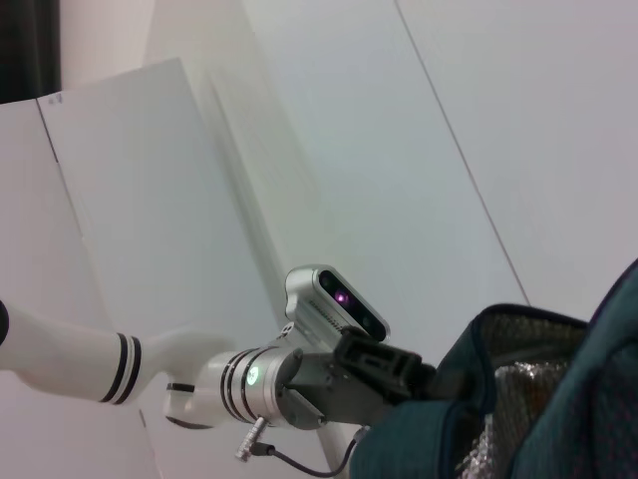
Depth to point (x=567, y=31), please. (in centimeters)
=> Point (x=567, y=31) sits about 56.3 centimeters away.
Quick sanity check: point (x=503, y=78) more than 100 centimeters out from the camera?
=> nope
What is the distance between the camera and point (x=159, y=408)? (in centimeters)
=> Depth: 142.1 centimeters.
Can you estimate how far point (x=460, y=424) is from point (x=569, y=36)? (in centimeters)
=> That's roughly 43.9 centimeters.
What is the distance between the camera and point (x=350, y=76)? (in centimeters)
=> Point (x=350, y=76) sits about 90.0 centimeters away.
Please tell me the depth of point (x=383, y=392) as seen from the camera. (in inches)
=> It's 13.2 inches away.
